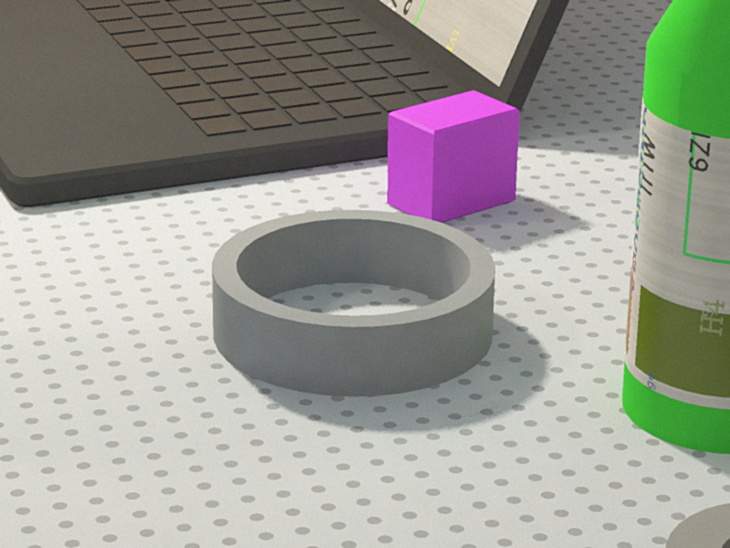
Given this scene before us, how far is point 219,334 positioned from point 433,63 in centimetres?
26.2

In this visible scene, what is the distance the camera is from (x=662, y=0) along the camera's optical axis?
104.1cm

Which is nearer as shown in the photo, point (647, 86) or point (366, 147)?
point (647, 86)

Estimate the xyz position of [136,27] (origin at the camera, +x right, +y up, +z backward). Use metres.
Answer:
(-0.101, 0.109, -0.950)

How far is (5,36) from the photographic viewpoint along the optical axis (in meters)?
0.940

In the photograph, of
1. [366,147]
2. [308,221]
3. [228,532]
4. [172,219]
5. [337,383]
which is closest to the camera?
[228,532]

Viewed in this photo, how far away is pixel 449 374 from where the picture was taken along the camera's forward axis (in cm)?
67.3

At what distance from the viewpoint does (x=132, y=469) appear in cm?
62.0

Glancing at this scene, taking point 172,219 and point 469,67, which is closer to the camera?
point 172,219

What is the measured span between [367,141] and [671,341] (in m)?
0.241

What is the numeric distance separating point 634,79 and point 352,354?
0.322m

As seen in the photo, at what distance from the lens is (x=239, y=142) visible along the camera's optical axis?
2.710ft

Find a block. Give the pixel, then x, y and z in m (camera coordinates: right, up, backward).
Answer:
(453, 156), at (0.032, 0.043, -0.778)

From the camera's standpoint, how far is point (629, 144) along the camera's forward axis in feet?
2.832

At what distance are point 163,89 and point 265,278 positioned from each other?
7.14 inches

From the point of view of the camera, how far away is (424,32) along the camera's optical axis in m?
0.924

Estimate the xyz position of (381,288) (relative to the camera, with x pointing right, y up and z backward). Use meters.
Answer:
(0.006, -0.005, -0.736)

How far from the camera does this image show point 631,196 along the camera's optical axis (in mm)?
813
